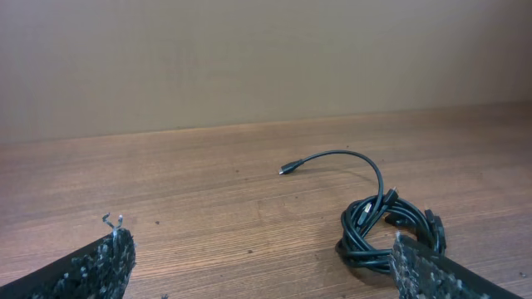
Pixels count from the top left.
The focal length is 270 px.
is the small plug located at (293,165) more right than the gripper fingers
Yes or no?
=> yes
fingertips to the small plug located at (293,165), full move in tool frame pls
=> 4.4 centimeters to the right / 15.0 centimeters down / 32.4 centimeters forward
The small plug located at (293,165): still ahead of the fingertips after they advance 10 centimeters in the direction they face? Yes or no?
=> yes
